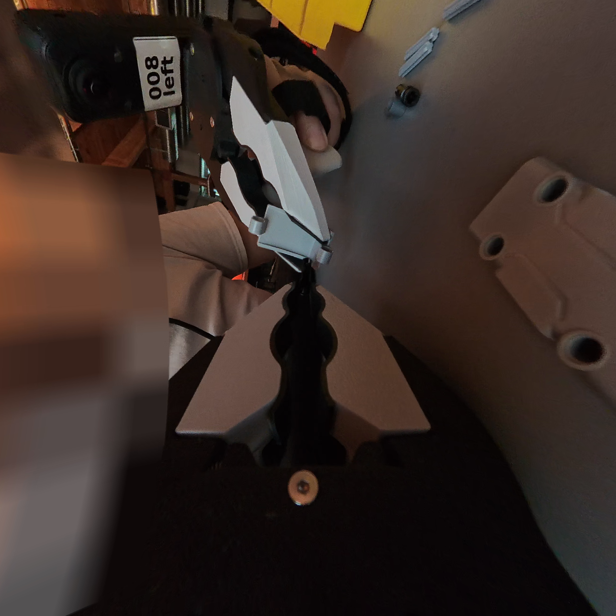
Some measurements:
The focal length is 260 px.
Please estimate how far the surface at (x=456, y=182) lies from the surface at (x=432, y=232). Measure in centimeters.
Looks like 1.9cm.
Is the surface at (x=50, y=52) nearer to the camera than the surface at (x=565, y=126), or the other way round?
I'd say the surface at (x=565, y=126).
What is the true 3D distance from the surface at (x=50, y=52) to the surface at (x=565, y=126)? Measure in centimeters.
Approximately 21.4cm.
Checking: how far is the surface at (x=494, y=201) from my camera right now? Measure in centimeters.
Close to 7.3cm.
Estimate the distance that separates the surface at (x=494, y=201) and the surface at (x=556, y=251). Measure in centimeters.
2.4cm or so.
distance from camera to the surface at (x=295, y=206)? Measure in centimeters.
Somewhere near 13.4cm.
